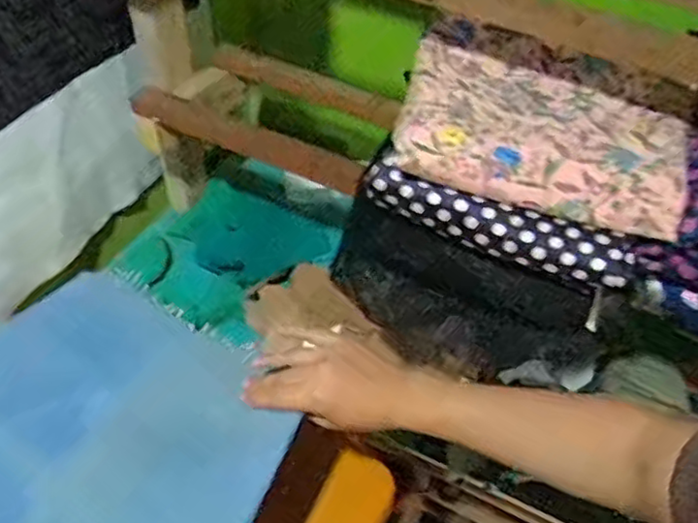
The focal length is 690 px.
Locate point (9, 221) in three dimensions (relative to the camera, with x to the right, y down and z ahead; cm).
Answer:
(-41.5, -4.9, 84.5)

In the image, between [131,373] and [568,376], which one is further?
[568,376]

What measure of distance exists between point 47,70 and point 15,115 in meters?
0.07

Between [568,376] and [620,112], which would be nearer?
[620,112]

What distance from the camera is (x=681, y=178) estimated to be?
0.56m

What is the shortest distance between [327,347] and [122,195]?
0.58 metres

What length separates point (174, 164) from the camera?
3.248ft

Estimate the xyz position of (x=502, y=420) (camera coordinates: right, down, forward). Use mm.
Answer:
(111, 115, 495)

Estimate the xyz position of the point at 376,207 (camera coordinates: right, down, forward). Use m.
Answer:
(0.025, -0.049, 0.624)

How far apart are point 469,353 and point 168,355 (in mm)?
308

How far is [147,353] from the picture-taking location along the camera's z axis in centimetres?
71.6

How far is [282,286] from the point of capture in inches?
36.86

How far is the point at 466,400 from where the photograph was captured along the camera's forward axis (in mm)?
512

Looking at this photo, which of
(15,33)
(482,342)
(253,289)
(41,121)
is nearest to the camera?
(482,342)

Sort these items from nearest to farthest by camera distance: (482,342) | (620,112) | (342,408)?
1. (342,408)
2. (620,112)
3. (482,342)

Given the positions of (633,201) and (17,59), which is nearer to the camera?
(633,201)

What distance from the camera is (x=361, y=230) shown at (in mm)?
652

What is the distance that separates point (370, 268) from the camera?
0.67 metres

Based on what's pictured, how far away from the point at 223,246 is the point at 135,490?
0.46m

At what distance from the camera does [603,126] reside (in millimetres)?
591

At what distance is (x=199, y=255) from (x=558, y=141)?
563 mm

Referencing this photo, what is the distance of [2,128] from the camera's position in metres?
0.80

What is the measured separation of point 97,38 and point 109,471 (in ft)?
1.72
